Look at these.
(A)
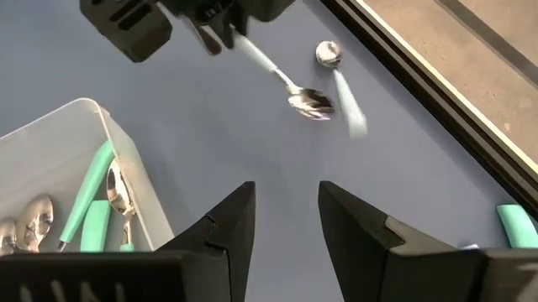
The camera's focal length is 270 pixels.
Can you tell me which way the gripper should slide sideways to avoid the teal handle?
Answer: left
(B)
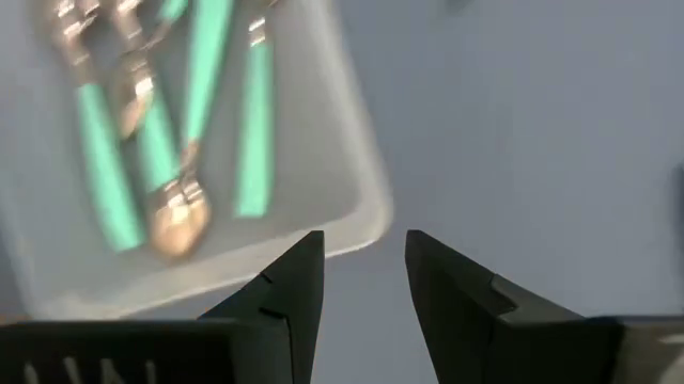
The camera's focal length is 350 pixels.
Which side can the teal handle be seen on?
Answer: left
